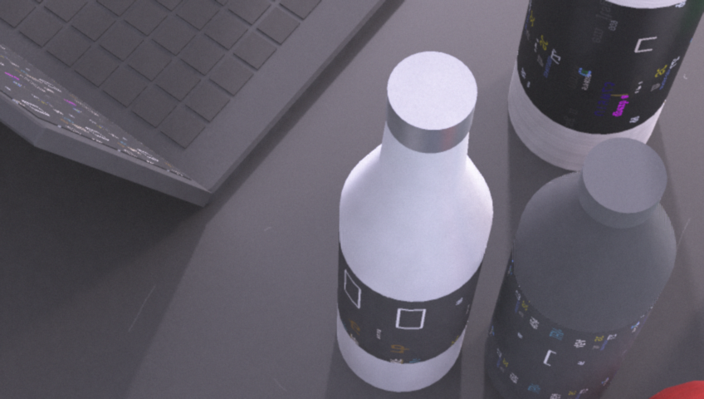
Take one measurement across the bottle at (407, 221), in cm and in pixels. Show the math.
Physical span ≈ 5.8 cm
Opposite edges: (340, 219), (491, 224)
Apparent span = √((491 - 340)² + (224 - 219)²) = 151 px
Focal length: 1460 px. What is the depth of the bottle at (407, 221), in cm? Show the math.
Depth = focal length · physical span / apparent span = 1460 · 5.8 / 151 = 56.1 cm
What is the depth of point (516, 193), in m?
0.73
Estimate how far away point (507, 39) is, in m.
0.77
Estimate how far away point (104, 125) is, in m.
0.67
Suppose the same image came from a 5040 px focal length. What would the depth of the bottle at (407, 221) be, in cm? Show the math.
Depth = focal length · physical span / apparent span = 5040 · 5.8 / 151 = 193.6 cm
